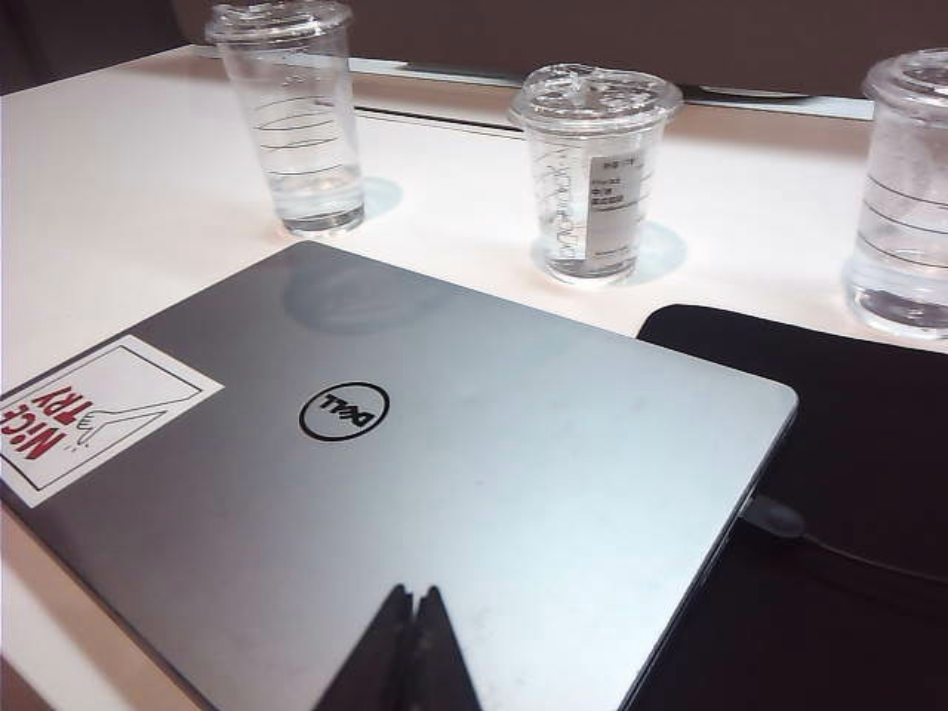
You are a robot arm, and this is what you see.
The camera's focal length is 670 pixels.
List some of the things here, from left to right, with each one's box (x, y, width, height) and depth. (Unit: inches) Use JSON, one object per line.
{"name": "silver laptop", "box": [1, 243, 794, 468], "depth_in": 10.7}
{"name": "clear plastic cup", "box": [206, 0, 158, 236], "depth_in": 16.6}
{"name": "clear plastic cup", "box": [510, 64, 171, 219], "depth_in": 13.8}
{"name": "black mouse pad", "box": [630, 305, 318, 406], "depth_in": 8.6}
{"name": "black cable", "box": [741, 495, 207, 92], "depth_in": 9.4}
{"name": "clear plastic cup", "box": [846, 49, 102, 290], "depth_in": 13.3}

